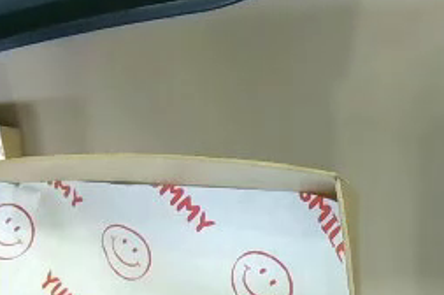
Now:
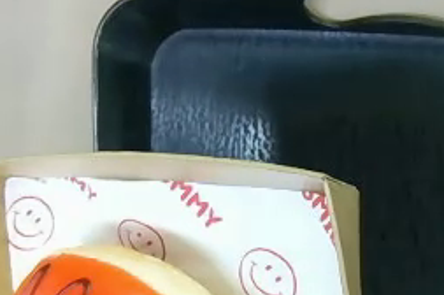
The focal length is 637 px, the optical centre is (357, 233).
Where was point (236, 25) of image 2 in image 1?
out of view
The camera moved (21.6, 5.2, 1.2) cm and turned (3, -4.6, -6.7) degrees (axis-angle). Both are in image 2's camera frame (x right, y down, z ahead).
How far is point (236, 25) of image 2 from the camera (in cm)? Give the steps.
In image 1: out of view, so can't triangulate
Depth by eye: about 28.2 cm
